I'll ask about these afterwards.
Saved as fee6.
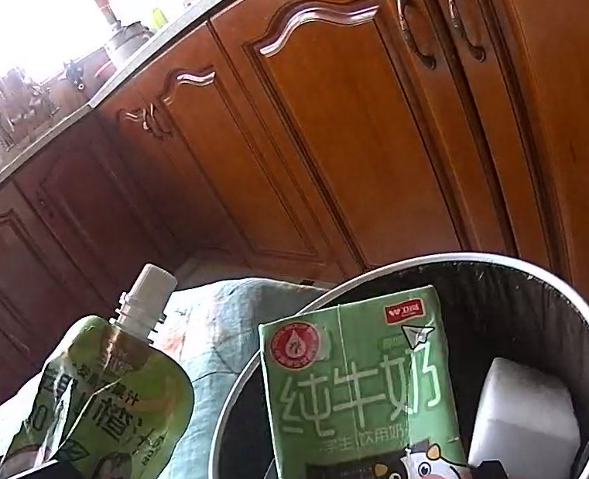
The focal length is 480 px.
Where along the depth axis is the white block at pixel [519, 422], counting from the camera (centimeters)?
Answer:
17.7
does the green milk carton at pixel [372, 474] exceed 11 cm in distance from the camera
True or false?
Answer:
false
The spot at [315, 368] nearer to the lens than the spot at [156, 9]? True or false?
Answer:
true
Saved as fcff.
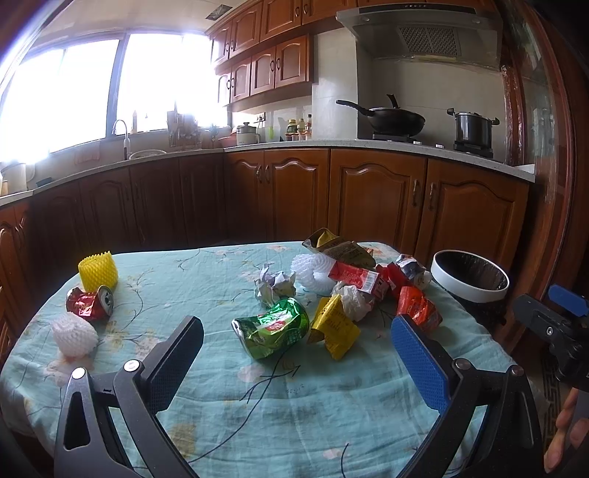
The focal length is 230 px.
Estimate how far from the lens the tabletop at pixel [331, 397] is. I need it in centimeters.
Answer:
23.9
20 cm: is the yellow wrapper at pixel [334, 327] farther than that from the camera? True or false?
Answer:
true
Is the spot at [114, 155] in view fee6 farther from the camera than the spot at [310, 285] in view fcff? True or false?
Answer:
true
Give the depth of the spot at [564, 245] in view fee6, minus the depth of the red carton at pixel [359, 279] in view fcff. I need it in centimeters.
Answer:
17.7
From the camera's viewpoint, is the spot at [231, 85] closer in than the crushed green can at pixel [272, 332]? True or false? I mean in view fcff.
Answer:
false
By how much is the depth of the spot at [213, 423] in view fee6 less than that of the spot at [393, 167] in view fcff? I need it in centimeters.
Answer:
65.2
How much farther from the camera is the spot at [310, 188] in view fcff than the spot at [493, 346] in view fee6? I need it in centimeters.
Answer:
98.8
